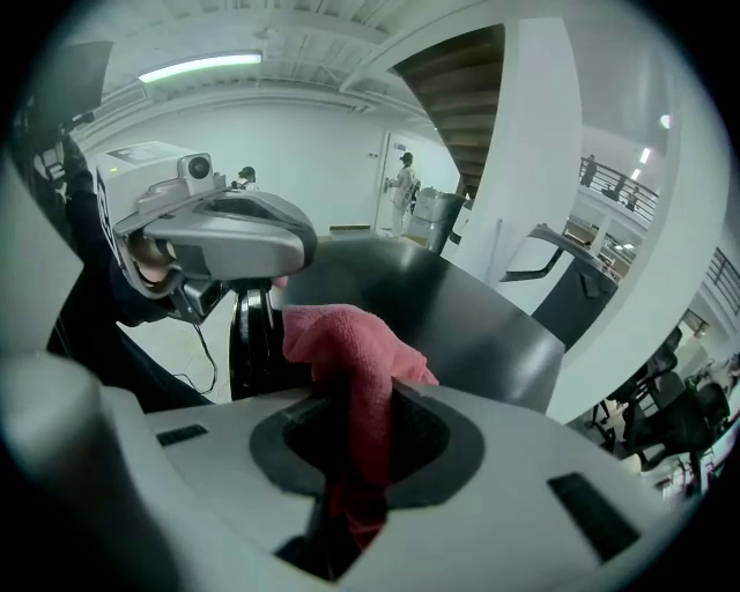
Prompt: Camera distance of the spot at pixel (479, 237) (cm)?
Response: about 101.4cm

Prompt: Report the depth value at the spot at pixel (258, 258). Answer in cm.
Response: about 8.5cm

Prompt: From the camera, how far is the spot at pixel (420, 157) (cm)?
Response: about 314.4cm

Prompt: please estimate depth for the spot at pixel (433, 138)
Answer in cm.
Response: about 293.0cm

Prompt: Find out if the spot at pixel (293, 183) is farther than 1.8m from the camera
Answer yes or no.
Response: yes

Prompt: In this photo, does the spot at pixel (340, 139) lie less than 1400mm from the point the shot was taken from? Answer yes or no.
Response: no

